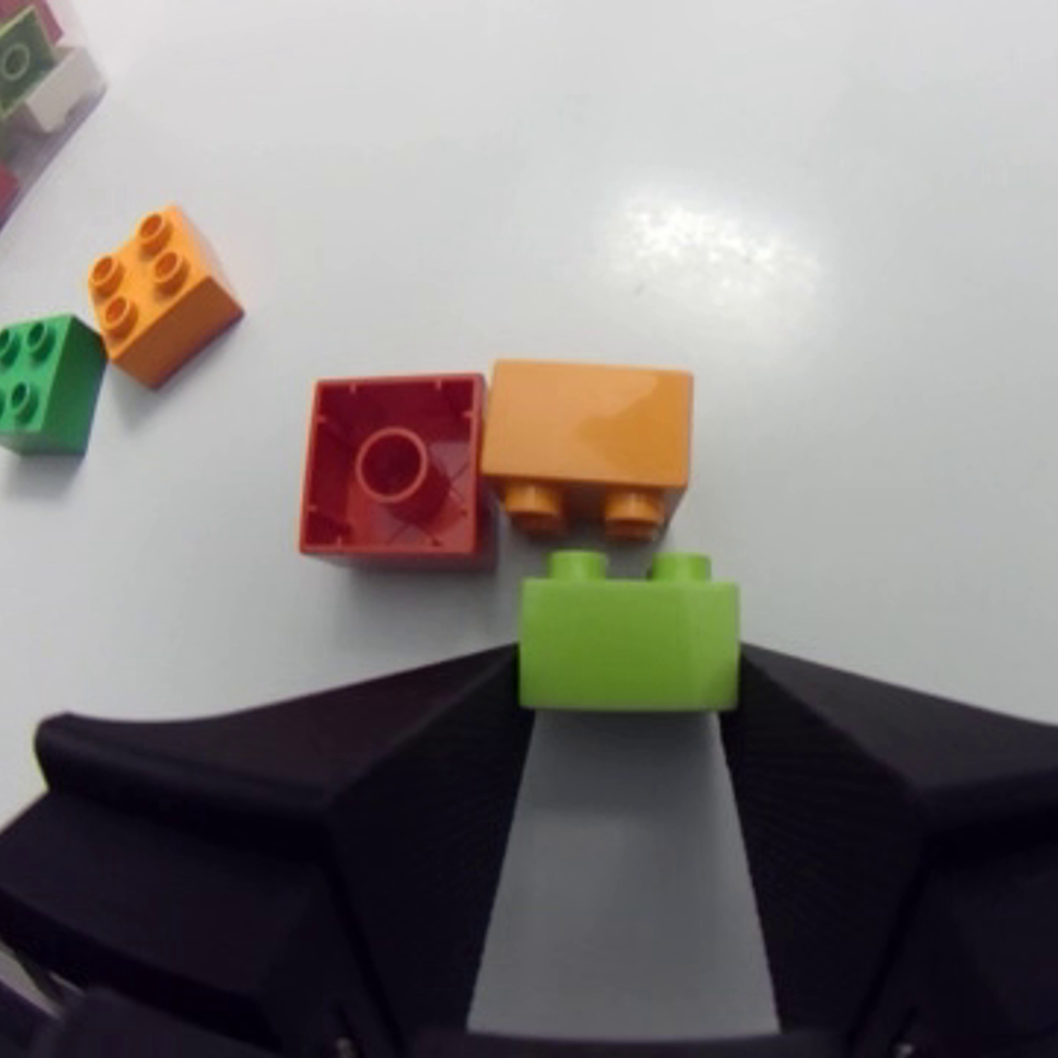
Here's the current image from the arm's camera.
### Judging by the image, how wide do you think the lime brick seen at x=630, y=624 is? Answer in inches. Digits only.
0.8

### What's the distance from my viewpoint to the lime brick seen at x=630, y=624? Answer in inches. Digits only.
3.8

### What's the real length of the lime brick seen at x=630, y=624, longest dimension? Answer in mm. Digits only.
32

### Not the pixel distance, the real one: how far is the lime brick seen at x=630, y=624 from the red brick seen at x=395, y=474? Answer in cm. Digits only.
5.2

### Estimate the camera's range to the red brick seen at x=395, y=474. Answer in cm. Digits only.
11.6

